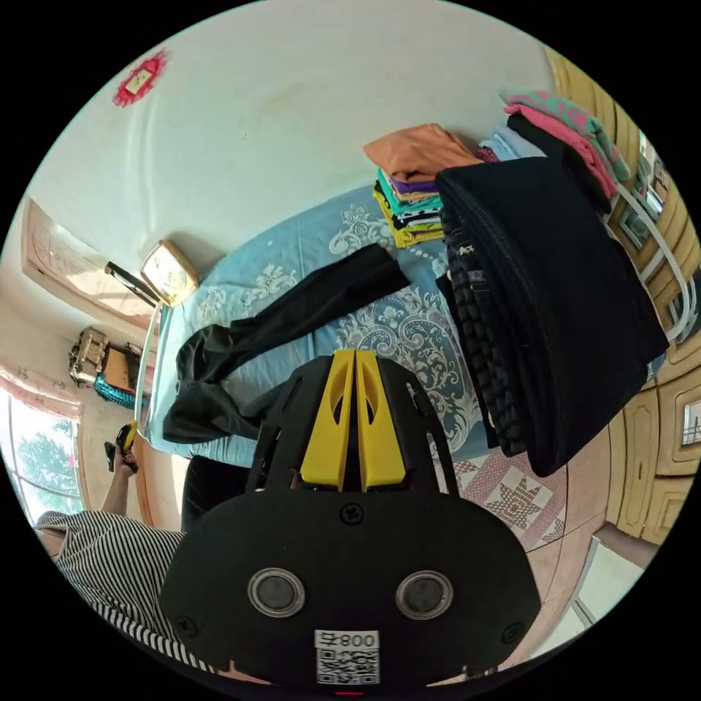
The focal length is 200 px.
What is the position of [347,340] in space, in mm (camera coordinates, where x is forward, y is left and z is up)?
(552, 15, 44)

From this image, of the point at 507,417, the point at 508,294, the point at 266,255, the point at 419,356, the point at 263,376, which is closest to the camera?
the point at 508,294

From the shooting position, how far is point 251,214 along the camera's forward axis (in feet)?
2.653

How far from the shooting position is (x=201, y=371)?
73.5cm

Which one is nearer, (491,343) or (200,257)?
(491,343)

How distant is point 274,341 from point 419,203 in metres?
0.603

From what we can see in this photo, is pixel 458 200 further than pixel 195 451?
No

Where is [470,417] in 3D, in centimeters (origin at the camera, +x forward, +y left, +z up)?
(39.0, -25.4, -13.1)

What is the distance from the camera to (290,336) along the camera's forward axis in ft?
2.010

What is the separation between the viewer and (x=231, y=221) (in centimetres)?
81.5

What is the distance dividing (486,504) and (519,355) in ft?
3.373

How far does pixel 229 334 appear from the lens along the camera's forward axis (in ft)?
2.279

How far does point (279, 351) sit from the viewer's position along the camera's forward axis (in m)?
0.629

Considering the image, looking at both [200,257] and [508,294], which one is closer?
[508,294]

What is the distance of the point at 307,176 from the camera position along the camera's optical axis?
2.248 ft

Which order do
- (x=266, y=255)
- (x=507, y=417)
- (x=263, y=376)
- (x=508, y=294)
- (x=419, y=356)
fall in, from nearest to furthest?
(x=508, y=294), (x=507, y=417), (x=419, y=356), (x=263, y=376), (x=266, y=255)

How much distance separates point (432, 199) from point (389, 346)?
0.438 meters

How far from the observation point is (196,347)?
759mm

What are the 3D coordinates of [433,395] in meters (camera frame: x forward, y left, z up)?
(0.435, -0.179, -0.086)

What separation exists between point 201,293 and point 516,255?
1.361 m

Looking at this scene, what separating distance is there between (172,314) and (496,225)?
5.608 ft

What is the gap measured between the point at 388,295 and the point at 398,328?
4.16 inches

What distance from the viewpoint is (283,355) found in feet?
2.029
